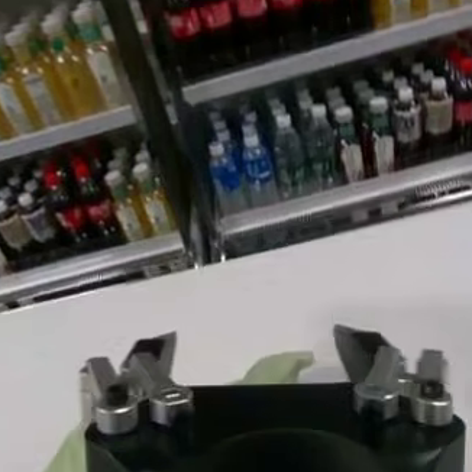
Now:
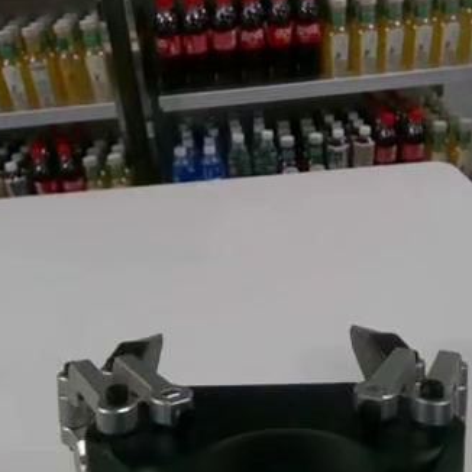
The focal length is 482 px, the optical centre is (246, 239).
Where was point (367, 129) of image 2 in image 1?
[440, 83]
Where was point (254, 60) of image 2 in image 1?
[291, 21]
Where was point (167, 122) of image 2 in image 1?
[195, 115]
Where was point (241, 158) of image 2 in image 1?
[289, 144]
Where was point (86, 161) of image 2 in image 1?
[109, 179]
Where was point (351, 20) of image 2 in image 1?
out of view
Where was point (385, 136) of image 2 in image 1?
[466, 88]
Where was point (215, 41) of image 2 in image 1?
[240, 6]
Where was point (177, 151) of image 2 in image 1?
[212, 149]
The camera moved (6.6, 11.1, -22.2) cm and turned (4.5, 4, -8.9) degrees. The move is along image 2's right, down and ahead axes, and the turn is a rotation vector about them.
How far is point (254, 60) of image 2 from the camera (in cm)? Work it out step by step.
Same point in image 1: (291, 21)
Lens distortion: small
With the camera's turn undone = (291, 21) rotated by (-4.5, -4, 8.9) degrees = (286, 73)
Shift in x = 286 - 254 = 32 px
Pixels from centre = 286 - 246 = 40 px
Depth = (focal length * move right - pixels from centre * move ahead) / shift = (482 * 6.6 - 40 * (-22.2)) / 32 = (3181.2 - (-888)) / 32 = 4069.2 / 32 = 127.2 cm
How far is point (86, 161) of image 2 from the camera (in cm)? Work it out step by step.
Same point in image 1: (109, 179)
Lens distortion: small
With the camera's turn undone = (109, 179) rotated by (-4.5, -4, 8.9) degrees = (82, 193)
Shift in y = 193 - 161 = 32 px
Pixels from centre = 193 - 239 = -46 px
Depth = (focal length * move down - pixels from centre * move ahead) / shift = (482 * 11.1 - (-46) * (-22.2)) / 32 = (5350.2 - 1021.2) / 32 = 4329 / 32 = 135.3 cm
